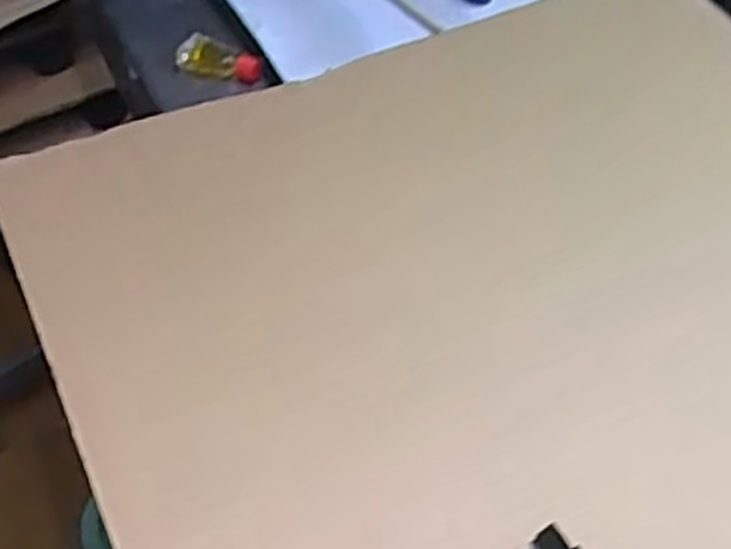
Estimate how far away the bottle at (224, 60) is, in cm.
57.2
